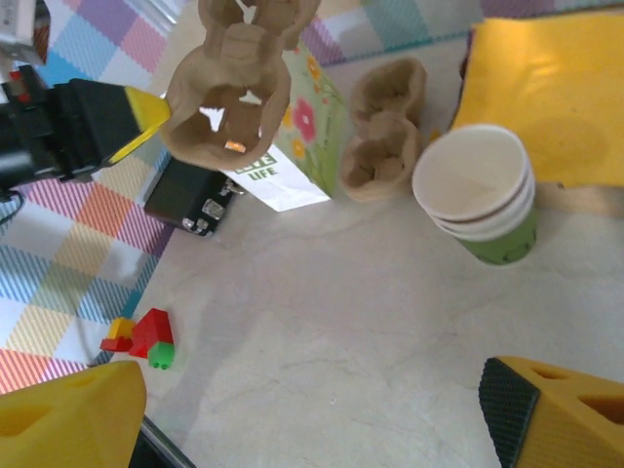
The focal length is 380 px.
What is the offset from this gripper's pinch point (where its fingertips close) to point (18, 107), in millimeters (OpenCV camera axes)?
(-184, -116, 146)

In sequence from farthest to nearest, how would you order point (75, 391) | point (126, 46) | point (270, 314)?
point (126, 46) → point (270, 314) → point (75, 391)

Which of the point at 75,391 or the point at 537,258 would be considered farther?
the point at 537,258

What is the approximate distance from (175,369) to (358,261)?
366 millimetres

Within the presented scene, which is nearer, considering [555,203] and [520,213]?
[520,213]

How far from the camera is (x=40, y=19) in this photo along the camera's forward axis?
270 millimetres

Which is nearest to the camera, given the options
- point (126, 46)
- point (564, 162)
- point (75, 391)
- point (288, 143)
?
point (75, 391)

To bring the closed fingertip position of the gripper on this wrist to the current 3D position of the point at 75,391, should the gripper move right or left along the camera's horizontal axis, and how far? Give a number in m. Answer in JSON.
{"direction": "left", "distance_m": 0.047}

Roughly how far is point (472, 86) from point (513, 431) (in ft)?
1.547

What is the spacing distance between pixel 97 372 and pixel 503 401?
0.293 feet

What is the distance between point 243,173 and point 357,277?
21.8cm

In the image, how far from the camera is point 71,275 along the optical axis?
2.486ft

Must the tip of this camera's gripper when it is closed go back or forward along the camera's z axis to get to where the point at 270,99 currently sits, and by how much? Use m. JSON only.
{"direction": "forward", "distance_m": 0.201}

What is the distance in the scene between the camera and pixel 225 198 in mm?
726

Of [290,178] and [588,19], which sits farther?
[290,178]

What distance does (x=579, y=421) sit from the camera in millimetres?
61

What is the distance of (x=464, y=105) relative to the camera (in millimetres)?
468

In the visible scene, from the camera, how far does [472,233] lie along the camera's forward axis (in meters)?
0.312

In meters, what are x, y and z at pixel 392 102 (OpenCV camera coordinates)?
(0.125, -0.196, 0.564)

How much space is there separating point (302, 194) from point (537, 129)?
0.313 m

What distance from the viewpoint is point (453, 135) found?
32.7 centimetres

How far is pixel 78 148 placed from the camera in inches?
10.76

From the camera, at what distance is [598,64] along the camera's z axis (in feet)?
1.269

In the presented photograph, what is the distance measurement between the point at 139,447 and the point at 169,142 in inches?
19.67

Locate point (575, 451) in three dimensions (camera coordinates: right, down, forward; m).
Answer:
(0.044, 0.036, 0.062)

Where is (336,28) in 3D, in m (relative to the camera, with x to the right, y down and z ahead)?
(0.053, -0.370, 0.682)

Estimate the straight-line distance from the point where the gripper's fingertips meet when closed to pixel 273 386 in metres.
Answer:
0.445
